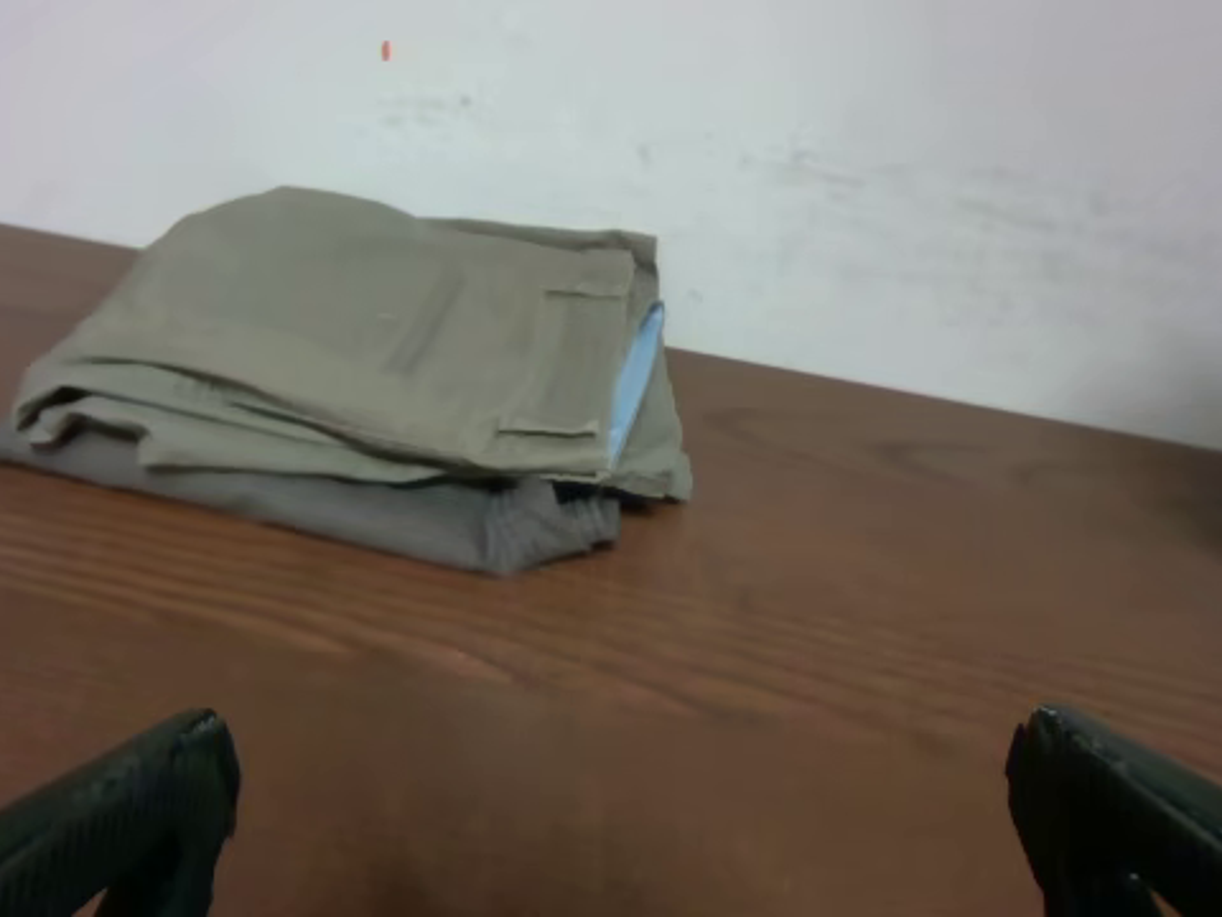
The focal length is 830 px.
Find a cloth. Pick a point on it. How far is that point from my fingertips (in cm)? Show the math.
Where the fingertips would meet: at (619, 752), depth ≈ 9.5 cm
Cloth: at (495, 531), depth ≈ 37.1 cm
Forward = object depth - fingertip depth = 37.1 - 9.5 = 27.6 cm
Right of the fingertips ≈ -5.8 cm
Down from the fingertips ≈ -0.2 cm
Distance = √(forward² + right² + down²) = √(27.6² + (-5.8)² + (-0.2)²) = 28.2 cm
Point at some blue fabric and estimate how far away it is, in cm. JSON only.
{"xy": [647, 345], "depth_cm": 49.2}
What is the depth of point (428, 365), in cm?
43.6
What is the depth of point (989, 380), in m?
0.617
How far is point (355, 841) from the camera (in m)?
0.255
